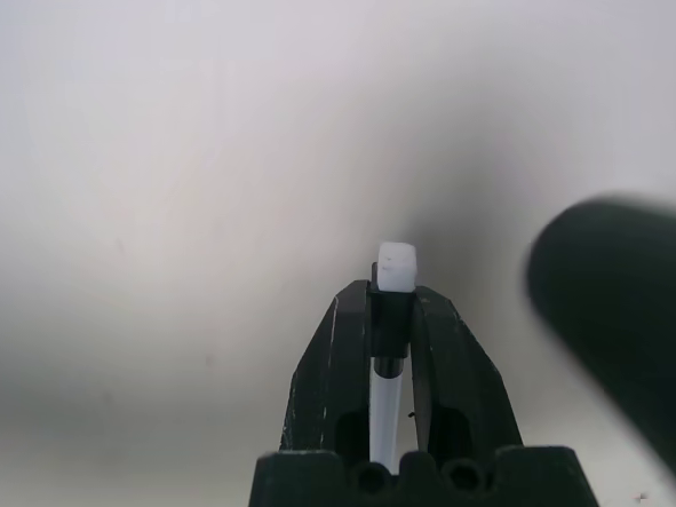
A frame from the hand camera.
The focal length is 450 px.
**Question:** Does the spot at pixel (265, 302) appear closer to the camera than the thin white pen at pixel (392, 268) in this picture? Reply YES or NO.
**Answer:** NO.

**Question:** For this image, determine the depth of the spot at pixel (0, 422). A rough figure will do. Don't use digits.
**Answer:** Eighteen centimetres.

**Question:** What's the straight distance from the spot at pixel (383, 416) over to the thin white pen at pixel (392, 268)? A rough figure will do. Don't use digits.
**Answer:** Five centimetres.

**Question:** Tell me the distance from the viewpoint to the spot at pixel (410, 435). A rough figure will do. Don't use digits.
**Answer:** Eighteen centimetres.

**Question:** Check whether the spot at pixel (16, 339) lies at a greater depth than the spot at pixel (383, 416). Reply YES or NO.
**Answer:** YES.

